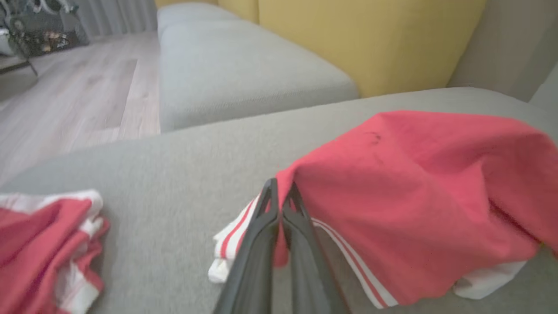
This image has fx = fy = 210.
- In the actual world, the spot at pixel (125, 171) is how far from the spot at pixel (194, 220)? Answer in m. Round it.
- 0.13 m.
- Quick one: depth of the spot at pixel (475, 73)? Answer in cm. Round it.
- 64 cm.
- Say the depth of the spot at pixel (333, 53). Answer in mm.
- 760 mm.
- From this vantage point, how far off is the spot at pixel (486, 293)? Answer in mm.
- 159 mm.
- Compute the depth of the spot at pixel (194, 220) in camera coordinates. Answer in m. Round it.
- 0.21 m.
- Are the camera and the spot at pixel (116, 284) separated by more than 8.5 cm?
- Yes.
